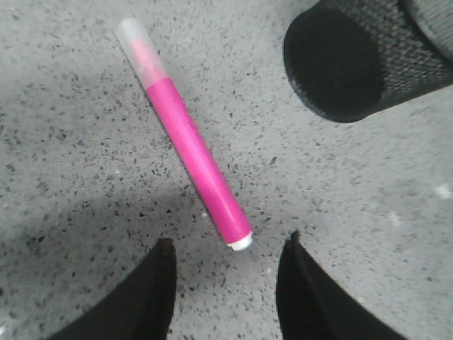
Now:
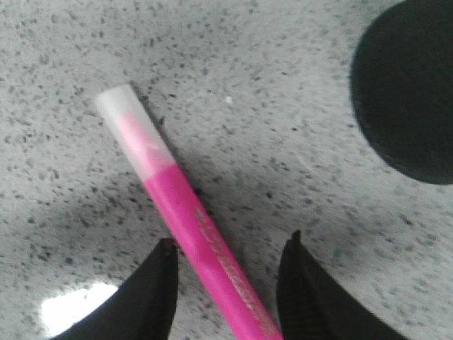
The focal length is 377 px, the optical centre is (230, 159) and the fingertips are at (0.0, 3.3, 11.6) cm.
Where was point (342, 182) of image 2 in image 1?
[277, 113]
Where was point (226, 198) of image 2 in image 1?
[201, 113]
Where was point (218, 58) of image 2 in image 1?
[199, 19]
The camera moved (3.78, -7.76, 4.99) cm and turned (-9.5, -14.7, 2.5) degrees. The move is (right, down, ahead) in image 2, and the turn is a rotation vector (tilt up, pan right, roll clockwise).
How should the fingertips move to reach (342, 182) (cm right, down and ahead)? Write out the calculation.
Match in image 1: (277, 113)
Lens distortion: small
Without the rotation = (277, 113) rotated by (9.5, 14.7, -2.5) degrees = (381, 37)
Disparity in y = 37 - 182 = -145 px
Pixels from centre = 37 - 159 = -122 px
Depth = (focal length × move down - pixels from centre × move ahead) / disparity = (377 × (-7.76) - (-122) × 4.99) / (-145) = (-2925.52 - (-608.78)) / (-145) = -2316.74 / (-145) = 16.0 cm
Right of the camera = (x - centre x) × depth / focal length = (342 - 230) × 16.0 / 377 = 4.8 cm
Down from the camera = (y - centre y) × depth / focal length = (182 - 159) × 16.0 / 377 = 1.0 cm
Offset = (right, down, depth) - fingertips = (4.8, 1.0, 16.0) - (0.0, 3.3, 11.6) = (4.8, -2.3, 4.4) cm
Would the fingertips close on that exact spot? no
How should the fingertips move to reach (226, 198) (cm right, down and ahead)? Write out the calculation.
Match in image 1: (201, 113)
Lens distortion: small
Without the rotation = (201, 113) rotated by (9.5, 14.7, -2.5) degrees = (296, 45)
Disparity in y = 45 - 198 = -153 px
Pixels from centre = 45 - 159 = -114 px
Depth = (focal length × move down - pixels from centre × move ahead) / disparity = (377 × (-7.76) - (-114) × 4.99) / (-153) = (-2925.52 - (-568.86)) / (-153) = -2356.66 / (-153) = 15.4 cm
Right of the camera = (x - centre x) × depth / focal length = (226 - 230) × 15.4 / 377 = -0.2 cm
Down from the camera = (y - centre y) × depth / focal length = (198 - 159) × 15.4 / 377 = 1.6 cm
Offset = (right, down, depth) - fingertips = (-0.2, 1.6, 15.4) - (0.0, 3.3, 11.6) = (-0.2, -1.7, 3.8) cm
Would the fingertips close on that exact spot? no
